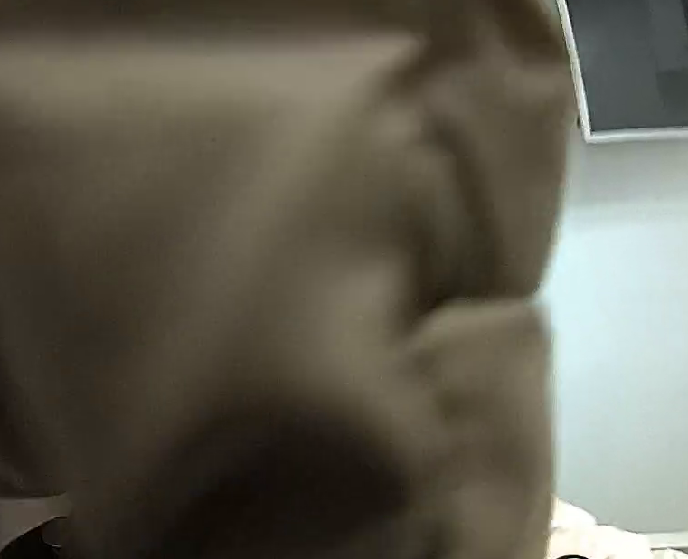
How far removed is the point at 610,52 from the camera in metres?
1.251

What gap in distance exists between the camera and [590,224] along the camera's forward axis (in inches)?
55.04

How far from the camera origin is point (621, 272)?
4.600ft

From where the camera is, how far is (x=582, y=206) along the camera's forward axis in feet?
4.569

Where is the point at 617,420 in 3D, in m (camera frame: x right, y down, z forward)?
(0.829, 0.402, 1.489)

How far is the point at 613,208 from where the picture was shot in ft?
4.496

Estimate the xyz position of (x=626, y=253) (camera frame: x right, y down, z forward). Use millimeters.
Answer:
(776, -69, 1387)

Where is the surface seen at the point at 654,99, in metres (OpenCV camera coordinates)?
(0.829, -0.453, 1.250)

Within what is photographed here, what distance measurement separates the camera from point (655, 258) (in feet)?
4.478

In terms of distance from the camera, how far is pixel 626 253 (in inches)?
54.66

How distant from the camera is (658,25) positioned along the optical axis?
47.16 inches

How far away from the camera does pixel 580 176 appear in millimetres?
1377
